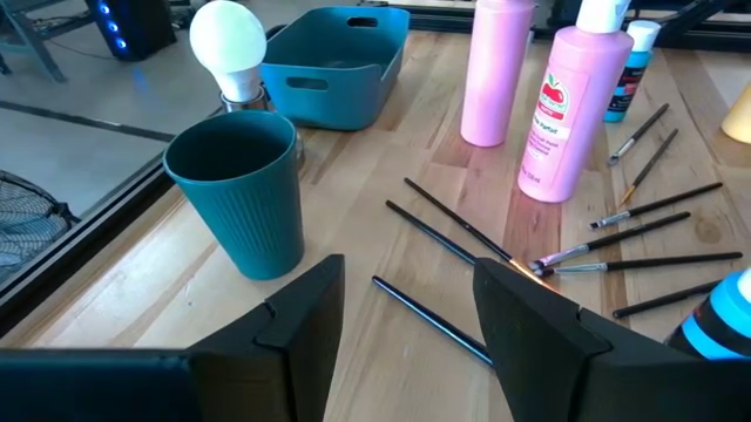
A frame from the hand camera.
<question>If I drew a straight line from the light bulb at (228, 35) to the dark teal cup at (230, 160), how long would it be in millimeters? Format: JSON</question>
<answer>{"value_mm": 99}</answer>
